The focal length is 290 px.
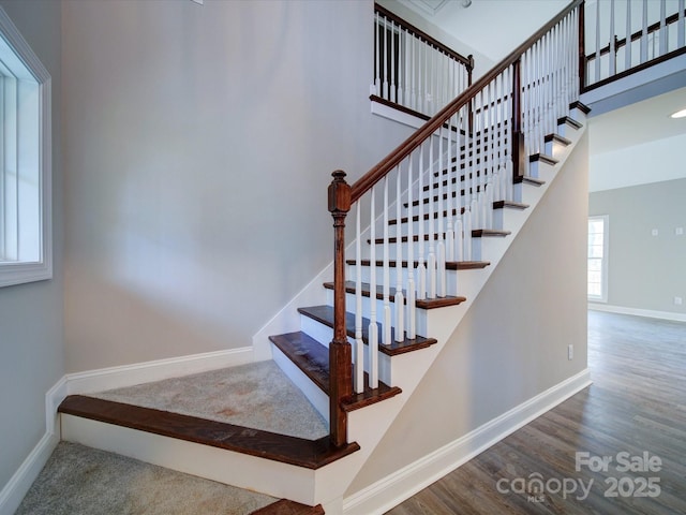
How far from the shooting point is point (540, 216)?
2.14m

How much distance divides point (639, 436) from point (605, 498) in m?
0.78

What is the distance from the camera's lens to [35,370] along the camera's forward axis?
51.8 inches

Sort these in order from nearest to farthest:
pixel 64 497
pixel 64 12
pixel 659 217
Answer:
pixel 64 497 → pixel 64 12 → pixel 659 217

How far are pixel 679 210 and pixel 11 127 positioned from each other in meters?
8.30

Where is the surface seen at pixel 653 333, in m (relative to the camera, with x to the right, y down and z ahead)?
(4.67, 1.14, 4.31)

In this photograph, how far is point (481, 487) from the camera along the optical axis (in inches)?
58.0

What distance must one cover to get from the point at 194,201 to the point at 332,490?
5.96 feet

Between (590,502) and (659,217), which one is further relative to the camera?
(659,217)

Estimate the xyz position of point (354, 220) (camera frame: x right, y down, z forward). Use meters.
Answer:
(0.10, -0.34, 2.60)

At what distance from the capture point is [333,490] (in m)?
1.18

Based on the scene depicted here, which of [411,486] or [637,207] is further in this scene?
[637,207]

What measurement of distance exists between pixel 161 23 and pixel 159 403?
232 cm

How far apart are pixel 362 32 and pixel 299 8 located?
0.65 m

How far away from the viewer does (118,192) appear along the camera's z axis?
1.75m

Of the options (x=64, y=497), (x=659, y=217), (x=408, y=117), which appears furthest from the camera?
(x=659, y=217)

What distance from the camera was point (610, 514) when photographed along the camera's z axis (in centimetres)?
133

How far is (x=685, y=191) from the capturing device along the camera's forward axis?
4969mm

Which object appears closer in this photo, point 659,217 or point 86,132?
point 86,132

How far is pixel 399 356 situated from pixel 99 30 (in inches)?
98.7

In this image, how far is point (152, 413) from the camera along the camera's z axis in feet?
4.63

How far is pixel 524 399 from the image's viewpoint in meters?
2.06

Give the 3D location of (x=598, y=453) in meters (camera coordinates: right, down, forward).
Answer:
(1.53, 1.17, 1.71)
